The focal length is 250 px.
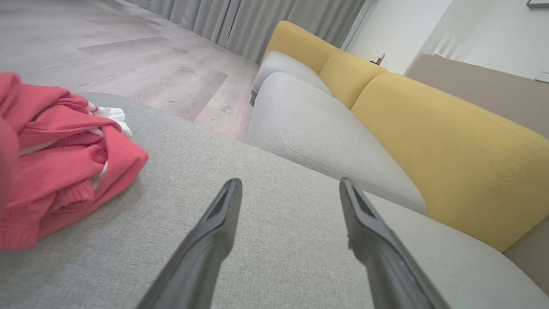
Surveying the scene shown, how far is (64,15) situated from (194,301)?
2.393 meters

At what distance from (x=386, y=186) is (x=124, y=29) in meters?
2.319

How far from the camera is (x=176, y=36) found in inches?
106.44

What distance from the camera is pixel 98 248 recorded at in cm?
18.4

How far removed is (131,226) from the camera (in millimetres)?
210

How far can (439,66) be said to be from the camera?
4.896 feet

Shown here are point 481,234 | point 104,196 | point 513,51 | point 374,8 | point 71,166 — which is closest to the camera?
point 71,166

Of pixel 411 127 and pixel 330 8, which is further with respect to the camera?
pixel 330 8

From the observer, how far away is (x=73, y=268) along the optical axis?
16.7 centimetres

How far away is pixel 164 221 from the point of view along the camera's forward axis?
227mm

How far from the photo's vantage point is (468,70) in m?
1.261

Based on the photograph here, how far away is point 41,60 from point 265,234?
1.420 metres

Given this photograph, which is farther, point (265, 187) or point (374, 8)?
point (374, 8)

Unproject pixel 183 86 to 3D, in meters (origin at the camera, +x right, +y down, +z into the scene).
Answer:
(-0.563, -0.426, 1.591)

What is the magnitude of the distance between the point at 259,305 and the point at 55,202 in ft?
0.539

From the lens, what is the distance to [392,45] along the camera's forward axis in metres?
2.126

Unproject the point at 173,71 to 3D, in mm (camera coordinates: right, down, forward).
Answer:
(-688, -566, 1743)

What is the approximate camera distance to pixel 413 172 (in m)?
0.908

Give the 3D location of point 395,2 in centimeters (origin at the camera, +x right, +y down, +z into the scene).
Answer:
(121.0, -152.4, 240.7)

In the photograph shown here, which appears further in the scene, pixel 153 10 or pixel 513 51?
pixel 153 10

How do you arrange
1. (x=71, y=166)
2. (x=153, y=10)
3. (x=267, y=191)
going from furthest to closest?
(x=153, y=10) > (x=267, y=191) > (x=71, y=166)

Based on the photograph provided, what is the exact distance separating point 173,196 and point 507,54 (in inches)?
76.59

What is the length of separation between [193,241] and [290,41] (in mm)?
3023
